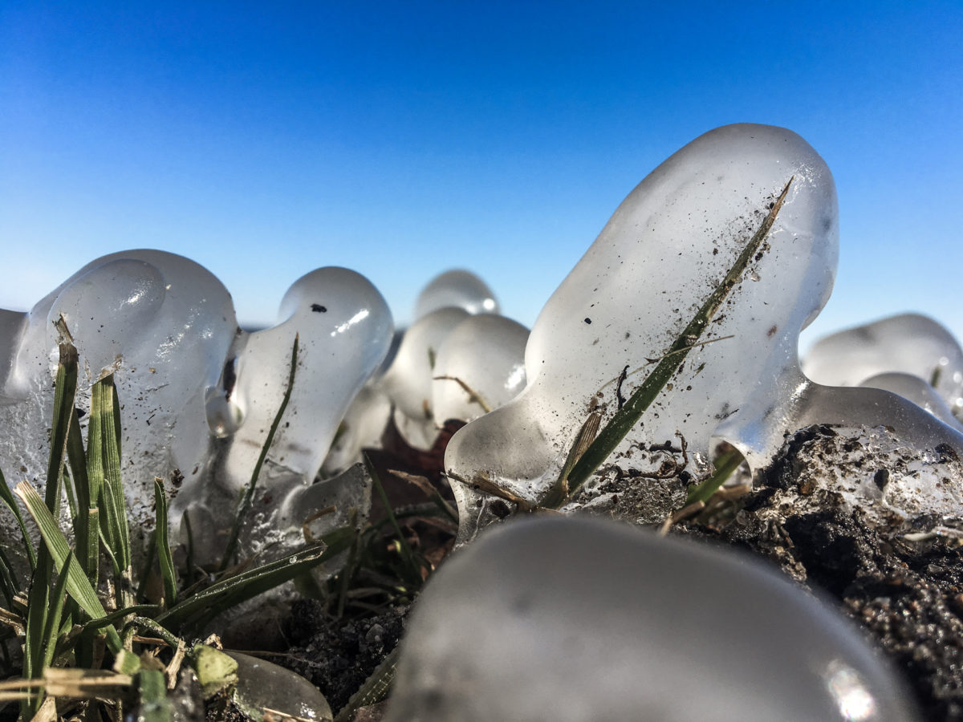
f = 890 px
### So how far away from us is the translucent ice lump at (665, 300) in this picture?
It's about 0.131 m away.

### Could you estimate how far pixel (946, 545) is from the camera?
It's about 0.127 m away.

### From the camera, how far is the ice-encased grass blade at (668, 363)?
Somewhere near 0.131 m.

